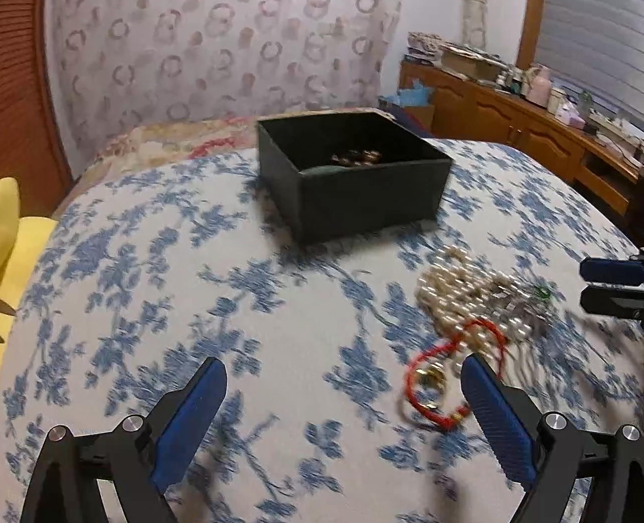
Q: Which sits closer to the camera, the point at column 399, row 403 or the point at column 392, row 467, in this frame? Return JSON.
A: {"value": "point at column 392, row 467"}
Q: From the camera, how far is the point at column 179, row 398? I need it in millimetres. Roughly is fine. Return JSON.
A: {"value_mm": 83}
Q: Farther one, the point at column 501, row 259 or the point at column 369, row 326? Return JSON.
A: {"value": "point at column 501, row 259"}
